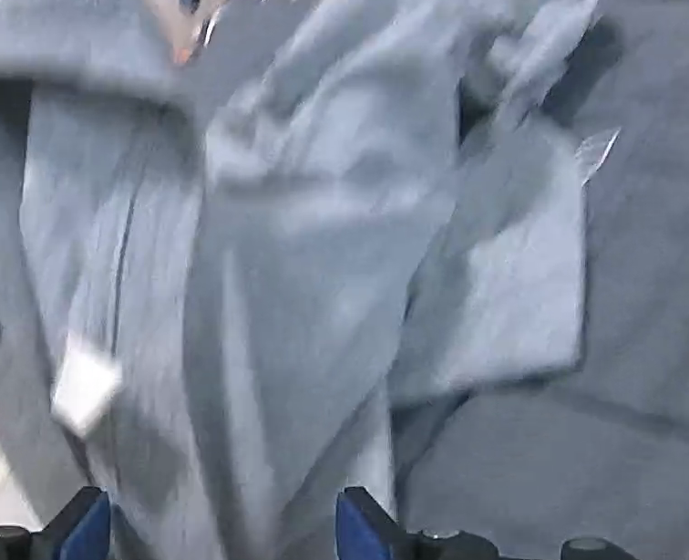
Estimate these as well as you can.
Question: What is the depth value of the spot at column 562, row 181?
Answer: Looks like 28.1 centimetres.

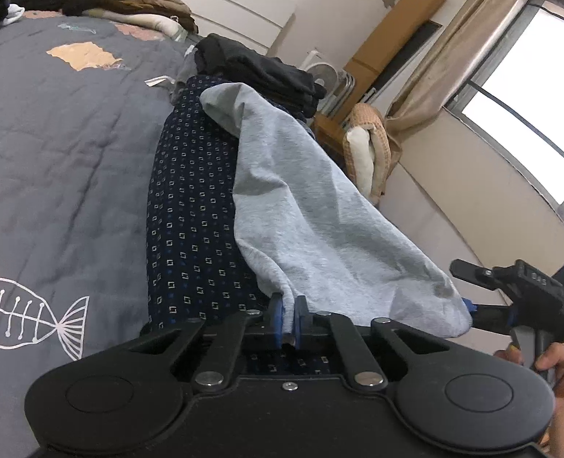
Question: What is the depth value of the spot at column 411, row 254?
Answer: Looks like 20.6 centimetres.

